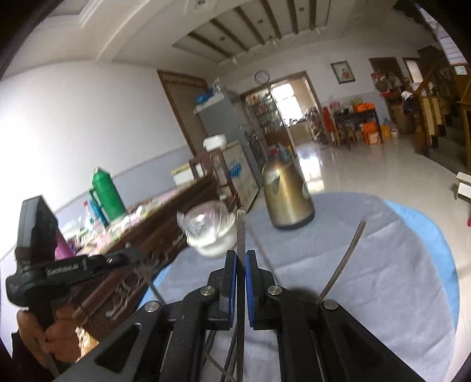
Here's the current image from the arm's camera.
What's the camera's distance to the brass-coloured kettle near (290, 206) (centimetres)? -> approximately 52.4 centimetres
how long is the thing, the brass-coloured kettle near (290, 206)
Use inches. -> approximately 8.8 inches
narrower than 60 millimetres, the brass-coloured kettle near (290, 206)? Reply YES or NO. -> NO
